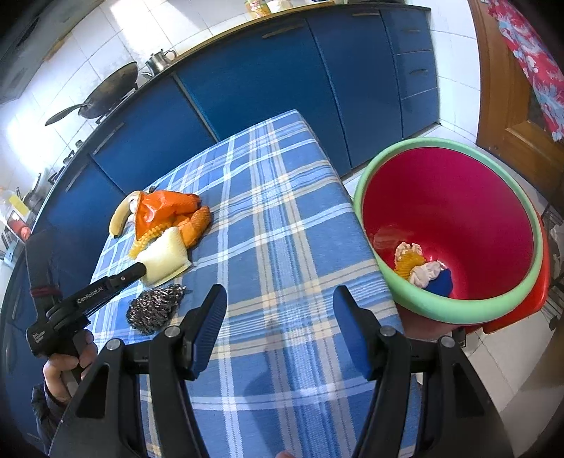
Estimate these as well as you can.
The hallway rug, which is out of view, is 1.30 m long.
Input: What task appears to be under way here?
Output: Someone seems to be using a hand-held gripper to move items between the table and the tub.
Input: I need to know which is nearer the camera, the red bin at column 455, row 314 or the surface at column 409, row 75.
Output: red bin at column 455, row 314
Input: How much further from the camera does the surface at column 280, row 125 appear to be than the surface at column 184, row 277? [cm] Leave out the unit.
Output: 14.5
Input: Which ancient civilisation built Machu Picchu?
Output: Machu Picchu was built by the Inca.
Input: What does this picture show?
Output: A kitchen seen from above, with a gripper reaching over a table with a checked cloth and several items on it, next to a large round tub with a few small things inside.
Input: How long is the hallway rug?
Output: The hallway rug is 1.30 m long.
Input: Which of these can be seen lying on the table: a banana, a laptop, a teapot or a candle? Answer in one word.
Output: Banana
